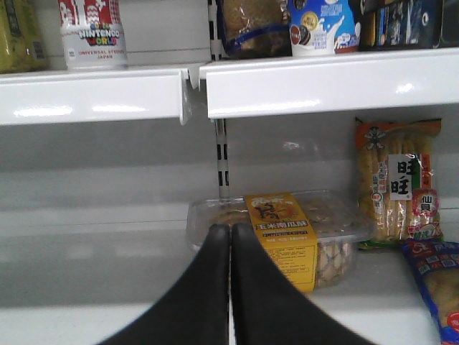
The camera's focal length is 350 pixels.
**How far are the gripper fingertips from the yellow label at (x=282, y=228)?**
33.8 centimetres

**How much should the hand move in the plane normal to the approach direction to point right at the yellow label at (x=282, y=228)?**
right by 7.2 centimetres; down by 16.8 centimetres

